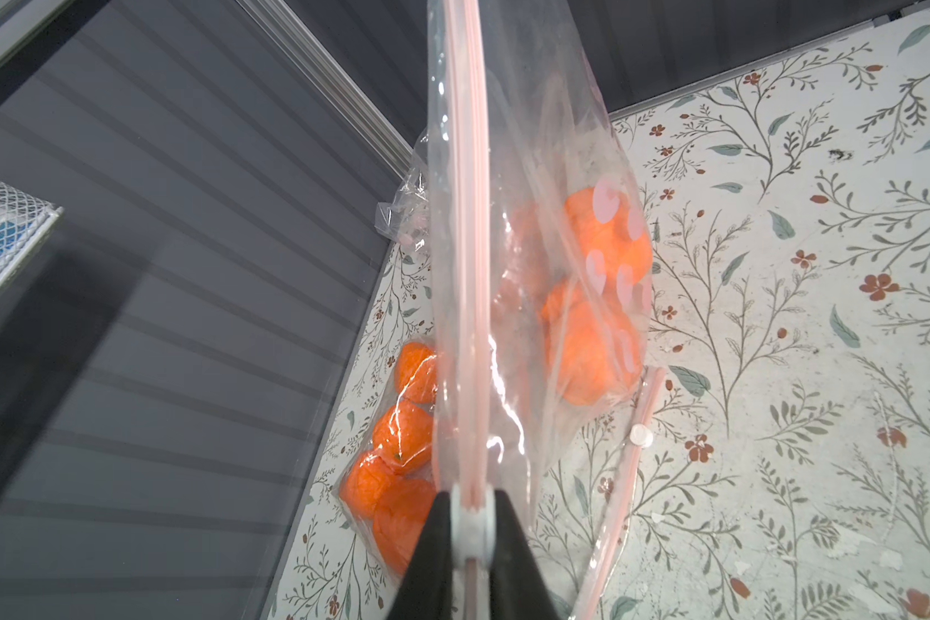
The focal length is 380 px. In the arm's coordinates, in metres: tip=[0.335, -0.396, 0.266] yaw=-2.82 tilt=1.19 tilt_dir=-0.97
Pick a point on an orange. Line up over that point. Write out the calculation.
Orange: at (404, 505)
Where the gripper would land: (670, 560)
Offset right in the picture ≈ -0.193 m
Offset up in the picture ≈ 0.041 m
Picture right, in the arm's axes = (cos(yaw), sin(yaw)) = (cos(-2.82), sin(-2.82)) = (-0.949, -0.316)
Picture up, in the arm's axes = (-sin(yaw), cos(yaw)) = (0.316, -0.949)
Move = offset right × picture right + offset up × picture up = -0.193 × (-0.949, -0.316) + 0.041 × (0.316, -0.949) = (0.196, 0.022) m
Target = tip + move = (0.335, -0.396) + (0.196, 0.022) = (0.531, -0.374) m
Length of the move = √(0.196² + 0.022²) = 0.197 m
Lined up before the move (within 0.02 m)? 0.197 ≥ 0.02, so no
